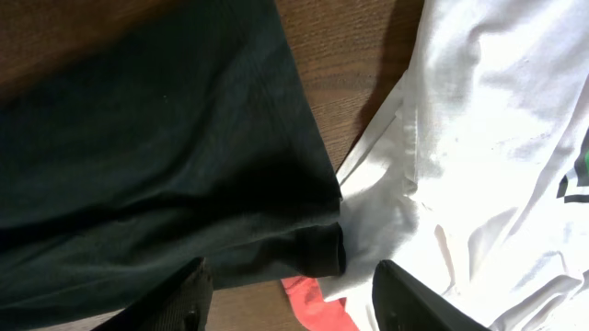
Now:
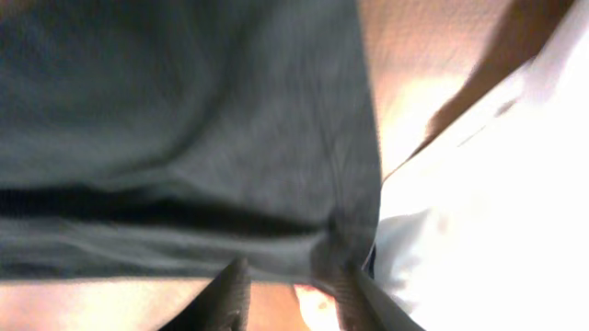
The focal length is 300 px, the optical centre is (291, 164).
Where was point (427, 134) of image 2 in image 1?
[356, 130]
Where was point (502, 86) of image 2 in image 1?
[396, 88]
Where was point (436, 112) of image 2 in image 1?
[358, 113]
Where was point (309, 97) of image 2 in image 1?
[267, 112]
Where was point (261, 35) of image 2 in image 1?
[228, 73]
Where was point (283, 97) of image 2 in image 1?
[249, 115]
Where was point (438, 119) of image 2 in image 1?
[361, 117]
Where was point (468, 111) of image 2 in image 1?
[379, 109]
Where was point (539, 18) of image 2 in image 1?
[404, 44]
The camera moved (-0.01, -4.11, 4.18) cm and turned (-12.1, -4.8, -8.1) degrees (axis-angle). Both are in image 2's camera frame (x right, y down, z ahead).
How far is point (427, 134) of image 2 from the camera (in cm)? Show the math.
Match in image 1: (356, 130)
Lens distortion: small
With the camera's turn undone = (356, 130) rotated by (12.1, 4.8, 8.1) degrees = (396, 74)
Parallax in y = 74 - 134 = -60 px
Pixels from centre = 74 - 164 = -90 px
Depth = (focal length * move down - pixels from centre * move ahead) / parallax = (300 * (-4.11) - (-90) * 4.18) / (-60) = (-1233 - (-376.2)) / (-60) = -856.8 / (-60) = 14.3 cm
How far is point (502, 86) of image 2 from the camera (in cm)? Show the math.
Match in image 1: (396, 88)
Lens distortion: small
With the camera's turn undone = (396, 88) rotated by (12.1, 4.8, 8.1) degrees = (450, 31)
Parallax in y = 31 - 86 = -55 px
Pixels from centre = 31 - 164 = -133 px
Depth = (focal length * move down - pixels from centre * move ahead) / parallax = (300 * (-4.11) - (-133) * 4.18) / (-55) = (-1233 - (-555.94)) / (-55) = -677.06 / (-55) = 12.3 cm
